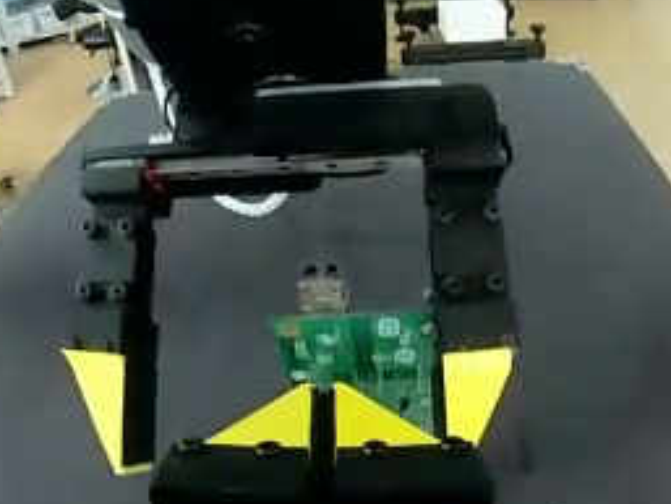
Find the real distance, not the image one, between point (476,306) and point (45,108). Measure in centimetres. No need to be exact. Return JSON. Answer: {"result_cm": 332}
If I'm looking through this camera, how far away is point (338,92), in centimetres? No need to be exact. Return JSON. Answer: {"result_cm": 17}
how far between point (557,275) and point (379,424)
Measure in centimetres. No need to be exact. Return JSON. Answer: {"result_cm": 32}
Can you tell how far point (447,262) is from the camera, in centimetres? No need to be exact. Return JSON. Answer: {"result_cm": 15}
